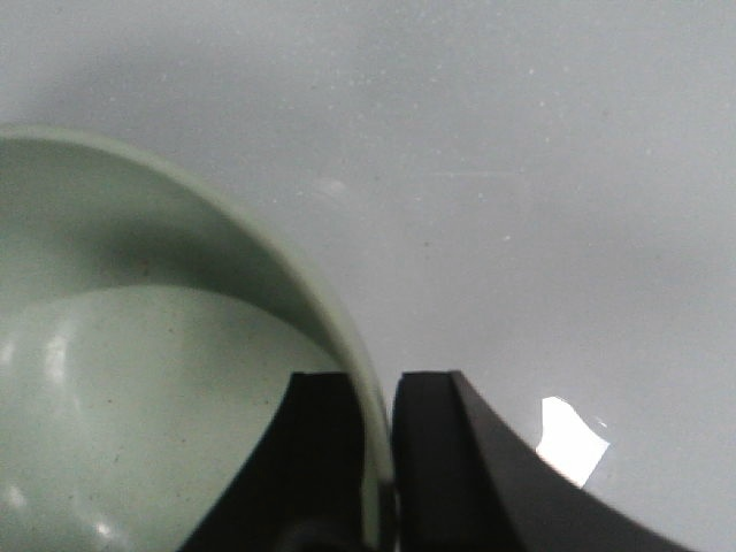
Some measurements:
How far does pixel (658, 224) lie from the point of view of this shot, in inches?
Depth: 5.7 inches.

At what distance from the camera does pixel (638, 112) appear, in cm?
Its depth is about 14.4 centimeters.

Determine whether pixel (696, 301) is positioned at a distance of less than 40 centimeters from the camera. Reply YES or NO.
YES

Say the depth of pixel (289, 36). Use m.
Around 0.157 meters.

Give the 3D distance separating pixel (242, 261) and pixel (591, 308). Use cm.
I'd say 9.4 centimeters.

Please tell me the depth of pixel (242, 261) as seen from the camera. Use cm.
Looks like 15.2 centimeters.

